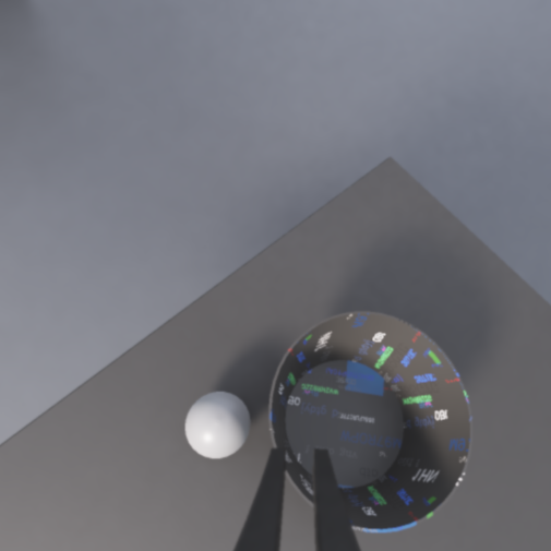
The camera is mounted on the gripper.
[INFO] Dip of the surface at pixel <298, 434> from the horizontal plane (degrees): 0
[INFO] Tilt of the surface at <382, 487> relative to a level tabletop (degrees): 74
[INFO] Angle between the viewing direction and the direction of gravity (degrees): 25
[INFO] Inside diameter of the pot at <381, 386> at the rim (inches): 7
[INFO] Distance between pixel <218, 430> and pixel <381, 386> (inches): 7
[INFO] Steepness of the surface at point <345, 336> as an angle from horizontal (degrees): 75
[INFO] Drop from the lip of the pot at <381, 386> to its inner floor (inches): 3
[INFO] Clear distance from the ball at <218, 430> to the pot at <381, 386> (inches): 1
